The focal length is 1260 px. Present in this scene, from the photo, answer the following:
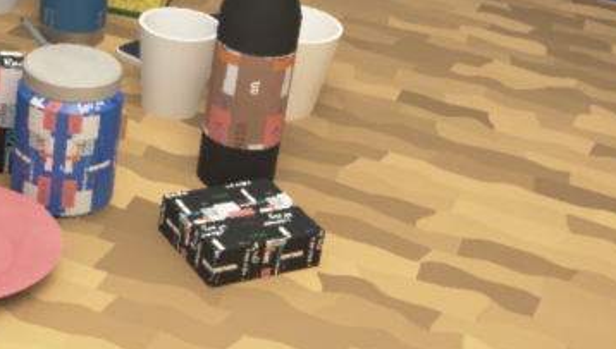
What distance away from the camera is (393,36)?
1.278m

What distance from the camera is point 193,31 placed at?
1055mm

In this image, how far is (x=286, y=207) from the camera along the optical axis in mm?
886

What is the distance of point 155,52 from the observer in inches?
39.59

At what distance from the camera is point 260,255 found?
84.4 cm

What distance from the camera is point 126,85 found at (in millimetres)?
1082

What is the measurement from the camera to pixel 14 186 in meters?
0.877

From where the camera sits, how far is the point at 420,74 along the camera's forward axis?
47.42 inches

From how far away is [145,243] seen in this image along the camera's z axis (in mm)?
869
